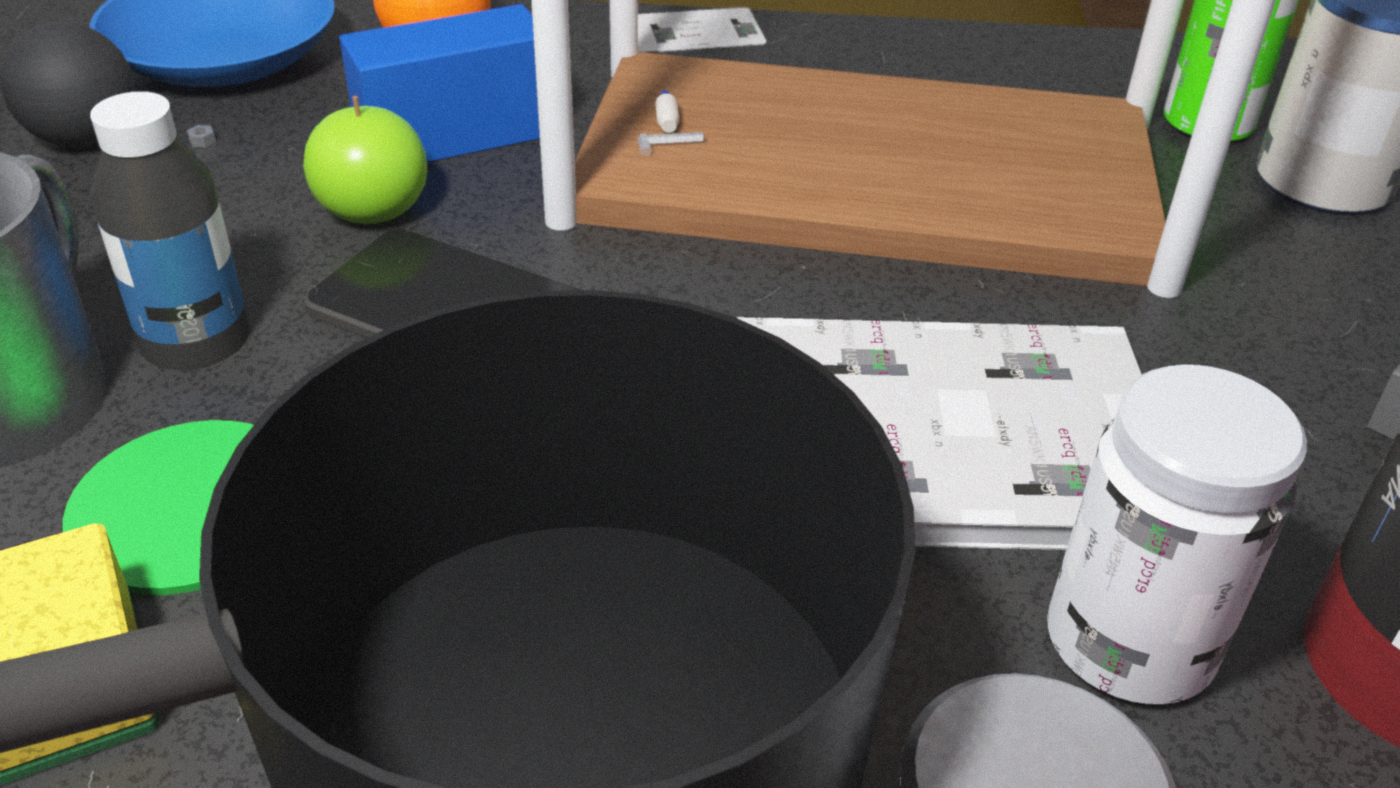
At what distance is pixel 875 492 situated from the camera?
407mm

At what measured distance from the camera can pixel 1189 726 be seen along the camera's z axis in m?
0.46

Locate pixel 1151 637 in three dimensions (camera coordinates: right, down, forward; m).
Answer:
(0.150, 0.081, 0.438)

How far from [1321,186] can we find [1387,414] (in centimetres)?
18.2

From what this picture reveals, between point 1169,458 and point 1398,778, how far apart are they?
0.15m

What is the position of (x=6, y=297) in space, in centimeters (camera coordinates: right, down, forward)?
(-26.6, -3.7, 50.6)

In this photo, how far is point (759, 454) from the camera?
466 mm

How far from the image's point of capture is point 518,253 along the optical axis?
668 mm

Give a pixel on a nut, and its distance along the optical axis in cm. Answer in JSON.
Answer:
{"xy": [201, 136], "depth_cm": 73.5}

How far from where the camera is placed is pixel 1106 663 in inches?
17.92

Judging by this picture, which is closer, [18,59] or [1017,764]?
[1017,764]

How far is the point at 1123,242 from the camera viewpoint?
660mm

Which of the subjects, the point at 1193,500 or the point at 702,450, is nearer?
the point at 1193,500

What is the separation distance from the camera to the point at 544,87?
0.63 meters

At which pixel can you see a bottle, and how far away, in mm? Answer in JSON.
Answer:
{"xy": [165, 236], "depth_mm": 548}

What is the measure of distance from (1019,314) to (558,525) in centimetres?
25.9

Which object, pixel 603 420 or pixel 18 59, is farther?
pixel 18 59

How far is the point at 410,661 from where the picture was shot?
468mm

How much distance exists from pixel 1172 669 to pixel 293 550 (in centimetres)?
29.6
